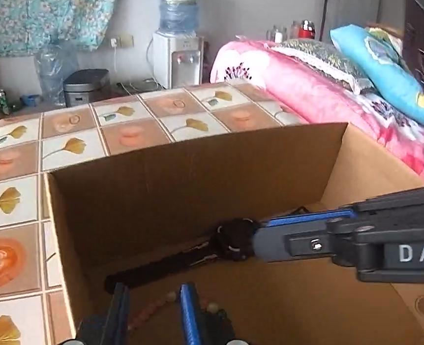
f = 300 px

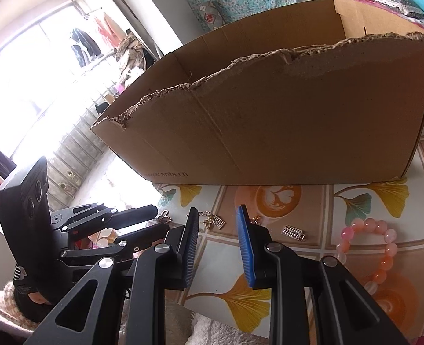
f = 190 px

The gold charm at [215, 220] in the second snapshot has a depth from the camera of 6.7 inches.
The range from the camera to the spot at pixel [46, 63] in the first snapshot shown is 60.9 inches.
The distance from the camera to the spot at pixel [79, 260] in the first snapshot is 9.2 inches.
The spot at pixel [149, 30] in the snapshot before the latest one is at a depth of 75.0 inches.
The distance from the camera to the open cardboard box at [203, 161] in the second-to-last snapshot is 9.9 inches.
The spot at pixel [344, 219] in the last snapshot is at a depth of 4.4 inches.
